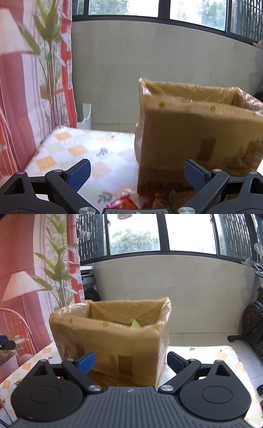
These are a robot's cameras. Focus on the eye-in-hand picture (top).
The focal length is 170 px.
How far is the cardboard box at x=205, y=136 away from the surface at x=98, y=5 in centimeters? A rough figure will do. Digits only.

157

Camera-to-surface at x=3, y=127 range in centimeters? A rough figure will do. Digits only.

34

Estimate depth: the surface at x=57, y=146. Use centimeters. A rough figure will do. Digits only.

50

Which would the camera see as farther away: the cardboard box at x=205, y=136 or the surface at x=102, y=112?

surface at x=102, y=112

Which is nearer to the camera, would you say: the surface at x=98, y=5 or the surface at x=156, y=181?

surface at x=156, y=181

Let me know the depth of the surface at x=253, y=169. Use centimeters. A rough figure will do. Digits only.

30

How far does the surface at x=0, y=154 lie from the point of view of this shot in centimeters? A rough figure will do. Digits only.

33

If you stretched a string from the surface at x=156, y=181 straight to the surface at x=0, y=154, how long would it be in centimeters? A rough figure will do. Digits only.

39

